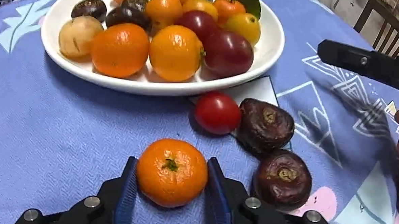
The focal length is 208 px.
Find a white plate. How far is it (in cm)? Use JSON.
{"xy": [271, 44], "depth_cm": 18.0}
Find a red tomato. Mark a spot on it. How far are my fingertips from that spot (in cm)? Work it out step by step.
Where the fingertips would meet: at (172, 166), depth ≈ 13.1 cm
Red tomato: at (216, 112), depth ≈ 13.0 cm
Forward = object depth - fingertip depth = 13.0 - 13.1 = -0.1 cm
Right of the fingertips ≈ 2.8 cm
Down from the fingertips ≈ -3.5 cm
Straight-line distance = sqrt(forward^2 + right^2 + down^2) = sqrt((-0.1)^2 + 2.8^2 + (-3.5)^2) = 4.5 cm
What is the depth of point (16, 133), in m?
0.131
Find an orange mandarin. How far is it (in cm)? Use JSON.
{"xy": [172, 172], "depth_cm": 9.9}
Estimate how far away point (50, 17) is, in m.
0.174
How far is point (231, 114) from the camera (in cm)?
13.1
